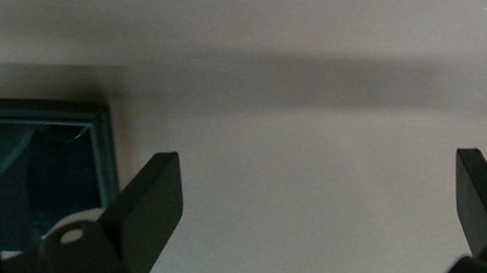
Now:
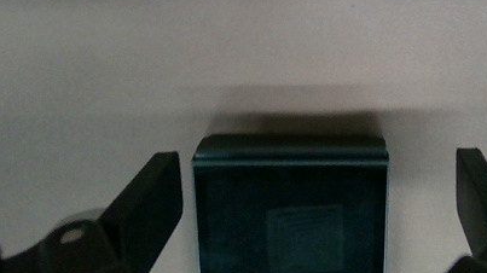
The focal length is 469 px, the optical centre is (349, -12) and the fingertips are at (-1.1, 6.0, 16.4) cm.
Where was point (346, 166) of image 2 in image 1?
[58, 125]
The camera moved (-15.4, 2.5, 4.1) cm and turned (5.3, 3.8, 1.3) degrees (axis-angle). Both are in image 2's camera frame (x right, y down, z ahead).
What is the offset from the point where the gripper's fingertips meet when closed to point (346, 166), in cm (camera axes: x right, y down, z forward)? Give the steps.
Same point in image 1: (58, 125)
Lens distortion: small
Without the rotation = (58, 125) rotated by (-5.3, -3.8, -1.3) degrees = (6, 189)
Parallax in x = 6 − 346 = -340 px
Pixels from centre = 6 − 349 = -343 px
Depth = (focal length × move right − pixels from centre × move ahead) / parallax = (469 × (-15.4) − (-343) × 4.1) / (-340) = (-7222.6 − (-1406.3)) / (-340) = -5816.3 / (-340) = 17.1 cm
Right of the camera = (x − centre x) × depth / focal length = (346 − 349) × 17.1 / 469 = -0.1 cm
Down from the camera = (y − centre y) × depth / focal length = (166 − (-12)) × 17.1 / 469 = 6.5 cm
Offset = (right, down, depth) − fingertips = (-0.1, 6.5, 17.1) − (-1.1, 6.0, 16.4) = (1.0, 0.5, 0.7) cm
If I closed now, would that point be between the fingertips? maybe
